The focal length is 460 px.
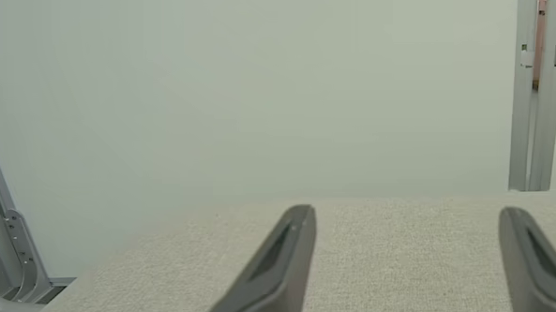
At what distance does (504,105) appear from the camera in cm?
74.4

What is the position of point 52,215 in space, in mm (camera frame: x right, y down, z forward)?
(-449, 124, 1053)

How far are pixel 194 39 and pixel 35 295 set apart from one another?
0.67 metres

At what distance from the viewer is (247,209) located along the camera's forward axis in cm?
55.4

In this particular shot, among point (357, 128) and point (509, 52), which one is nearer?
point (509, 52)

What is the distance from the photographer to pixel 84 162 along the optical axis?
0.99 m

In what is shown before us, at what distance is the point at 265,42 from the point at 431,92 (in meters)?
0.29

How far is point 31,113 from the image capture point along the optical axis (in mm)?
982

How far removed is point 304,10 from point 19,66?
20.85 inches

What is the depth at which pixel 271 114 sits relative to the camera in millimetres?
862

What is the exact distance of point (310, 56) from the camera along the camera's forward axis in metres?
0.81

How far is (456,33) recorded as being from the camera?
732mm

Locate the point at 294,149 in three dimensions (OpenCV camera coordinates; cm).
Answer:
(3.4, -1.3, 87.2)

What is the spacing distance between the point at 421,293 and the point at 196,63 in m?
0.64

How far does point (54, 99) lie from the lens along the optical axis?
0.96 m

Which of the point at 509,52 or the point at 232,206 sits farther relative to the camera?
the point at 509,52

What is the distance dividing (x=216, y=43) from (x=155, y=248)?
1.457ft

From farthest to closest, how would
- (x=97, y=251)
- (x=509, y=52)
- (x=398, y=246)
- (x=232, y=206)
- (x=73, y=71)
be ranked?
(x=97, y=251), (x=73, y=71), (x=509, y=52), (x=232, y=206), (x=398, y=246)

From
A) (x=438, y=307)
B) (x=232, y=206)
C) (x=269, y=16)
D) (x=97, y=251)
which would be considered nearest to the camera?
(x=438, y=307)

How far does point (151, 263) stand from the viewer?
1.561 feet

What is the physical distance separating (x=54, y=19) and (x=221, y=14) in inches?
11.53

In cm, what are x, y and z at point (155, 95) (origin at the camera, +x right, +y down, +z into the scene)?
(-21.0, -10.7, 90.5)

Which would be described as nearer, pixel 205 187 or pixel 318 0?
pixel 318 0
